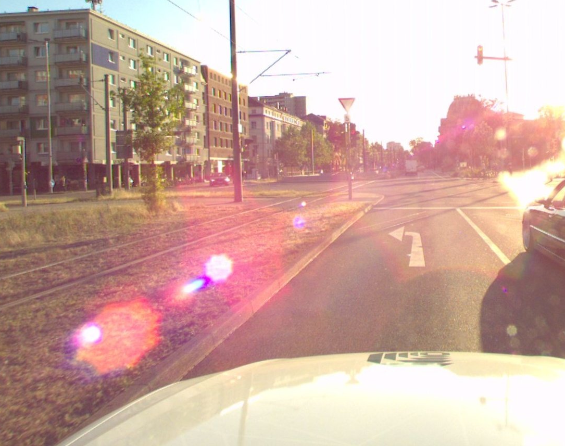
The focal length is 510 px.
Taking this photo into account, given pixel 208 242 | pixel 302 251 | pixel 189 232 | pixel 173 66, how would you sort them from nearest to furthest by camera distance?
1. pixel 302 251
2. pixel 208 242
3. pixel 189 232
4. pixel 173 66

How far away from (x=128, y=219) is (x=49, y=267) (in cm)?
769

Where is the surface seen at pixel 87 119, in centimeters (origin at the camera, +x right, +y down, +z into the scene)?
(-2152, -1219, 6456)

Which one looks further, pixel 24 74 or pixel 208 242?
pixel 24 74

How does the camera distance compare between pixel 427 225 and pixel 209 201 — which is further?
pixel 209 201

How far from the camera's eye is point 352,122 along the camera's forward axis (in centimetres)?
2256

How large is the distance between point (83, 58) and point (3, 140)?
1312 centimetres

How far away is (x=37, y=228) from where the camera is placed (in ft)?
55.9

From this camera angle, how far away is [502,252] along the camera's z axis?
795cm

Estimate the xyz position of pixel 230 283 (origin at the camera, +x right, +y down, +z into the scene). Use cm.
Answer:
(-54, 70, 663)

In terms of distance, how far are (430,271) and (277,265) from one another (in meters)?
2.16

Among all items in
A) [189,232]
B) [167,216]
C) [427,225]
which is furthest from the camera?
[167,216]

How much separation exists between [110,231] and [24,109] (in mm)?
58547

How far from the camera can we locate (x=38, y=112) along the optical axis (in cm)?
6621

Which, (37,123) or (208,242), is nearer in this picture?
(208,242)

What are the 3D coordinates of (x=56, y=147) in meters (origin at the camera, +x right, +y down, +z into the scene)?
(-25.10, -9.16, 66.11)

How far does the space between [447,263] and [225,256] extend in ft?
11.9

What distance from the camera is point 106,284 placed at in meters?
7.65

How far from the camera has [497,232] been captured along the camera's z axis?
33.9 feet

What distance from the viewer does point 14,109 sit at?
2598 inches

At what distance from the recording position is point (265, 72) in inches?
935

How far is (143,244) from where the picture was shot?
39.9ft

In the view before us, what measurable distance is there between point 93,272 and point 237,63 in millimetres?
17304
